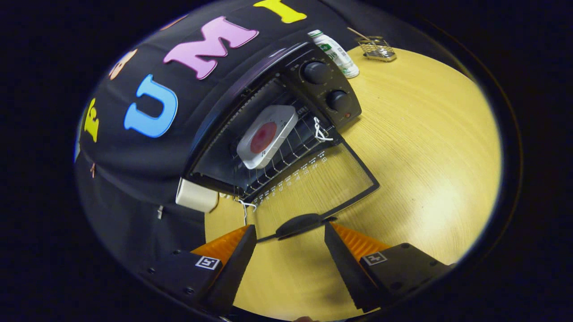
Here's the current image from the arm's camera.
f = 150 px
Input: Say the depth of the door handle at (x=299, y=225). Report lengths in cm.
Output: Close to 21.5 cm.
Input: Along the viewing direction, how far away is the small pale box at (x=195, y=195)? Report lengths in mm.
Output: Its depth is about 421 mm.
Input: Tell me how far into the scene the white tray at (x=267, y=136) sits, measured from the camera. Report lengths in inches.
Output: It's roughly 10.5 in from the lens.
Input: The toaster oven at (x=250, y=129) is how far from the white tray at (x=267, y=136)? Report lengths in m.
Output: It's about 0.073 m.
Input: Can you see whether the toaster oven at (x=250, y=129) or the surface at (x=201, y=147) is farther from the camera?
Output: The toaster oven at (x=250, y=129) is farther.
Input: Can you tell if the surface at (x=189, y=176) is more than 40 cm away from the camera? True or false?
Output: false
